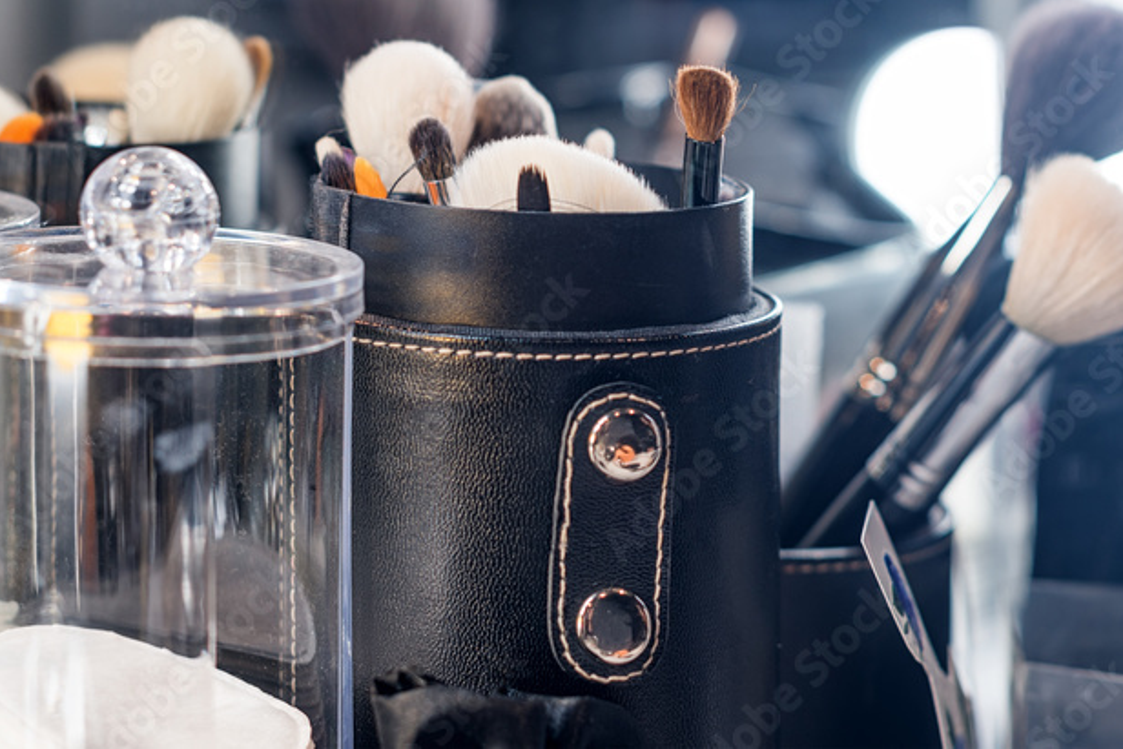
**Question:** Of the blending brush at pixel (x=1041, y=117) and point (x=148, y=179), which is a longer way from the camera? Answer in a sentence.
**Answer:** It's the blending brush at pixel (x=1041, y=117).

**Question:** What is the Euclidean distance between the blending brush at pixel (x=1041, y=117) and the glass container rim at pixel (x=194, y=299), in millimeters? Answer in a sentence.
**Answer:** It comes to 231 millimeters.

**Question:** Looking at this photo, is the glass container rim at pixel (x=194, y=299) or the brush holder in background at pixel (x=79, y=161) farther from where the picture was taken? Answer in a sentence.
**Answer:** The brush holder in background is the farther one.

